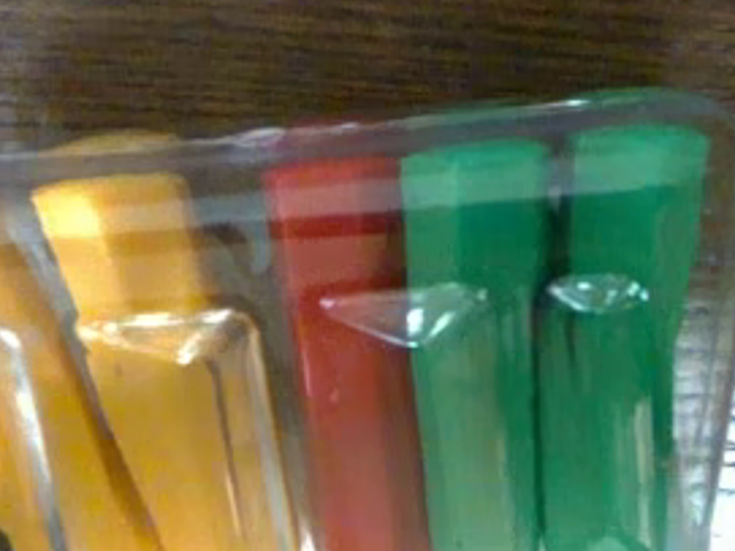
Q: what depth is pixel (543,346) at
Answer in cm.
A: 6.9
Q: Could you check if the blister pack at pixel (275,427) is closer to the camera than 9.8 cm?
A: yes
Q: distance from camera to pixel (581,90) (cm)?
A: 7.8
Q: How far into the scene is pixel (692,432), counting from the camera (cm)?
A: 8.9
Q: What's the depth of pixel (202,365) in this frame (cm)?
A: 7.3
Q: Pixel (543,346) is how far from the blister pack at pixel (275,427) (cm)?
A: 2.3
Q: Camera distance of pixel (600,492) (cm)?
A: 7.1
